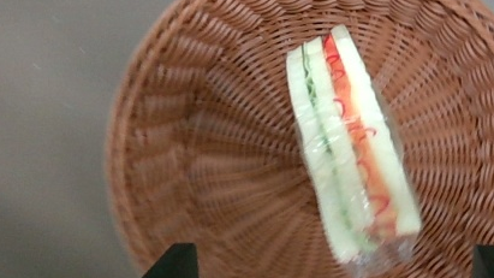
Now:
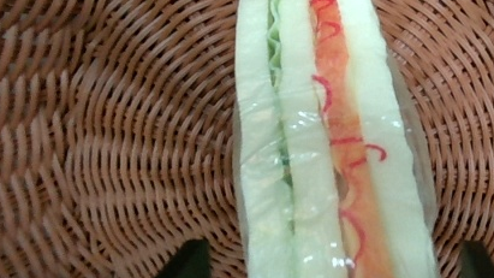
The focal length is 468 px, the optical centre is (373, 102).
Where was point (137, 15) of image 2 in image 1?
[223, 79]
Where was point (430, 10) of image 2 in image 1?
[395, 52]
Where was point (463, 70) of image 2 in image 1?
[420, 85]
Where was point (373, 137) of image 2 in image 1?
[368, 124]
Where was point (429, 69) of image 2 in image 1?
[400, 87]
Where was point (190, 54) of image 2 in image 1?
[258, 98]
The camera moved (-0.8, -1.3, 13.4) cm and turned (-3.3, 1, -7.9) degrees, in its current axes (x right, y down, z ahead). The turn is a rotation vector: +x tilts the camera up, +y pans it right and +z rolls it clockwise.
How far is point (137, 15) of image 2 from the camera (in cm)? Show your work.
In image 1: (223, 79)
Lens distortion: small
Corrected for the turn = (223, 79) rotated by (3.3, -1, 7.9) degrees = (220, 30)
Parallax in x = 220 - 137 = 83 px
Pixels from centre = 220 - 373 = -153 px
Depth = (focal length * move right - pixels from centre * move ahead) / parallax = (468 * (-0.8) - (-153) * 13.4) / 83 = (-374.4 - (-2050.2)) / 83 = 1675.8 / 83 = 20.2 cm
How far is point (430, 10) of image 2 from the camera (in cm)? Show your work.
In image 1: (395, 52)
Lens distortion: small
Corrected for the turn = (395, 52) rotated by (3.3, -1, 7.9) degrees = (396, 28)
Parallax in x = 396 - 430 = -34 px
Pixels from centre = 396 - 373 = 23 px
Depth = (focal length * move right - pixels from centre * move ahead) / parallax = (468 * (-0.8) - 23 * 13.4) / (-34) = (-374.4 - 308.2) / (-34) = -682.6 / (-34) = 20.1 cm
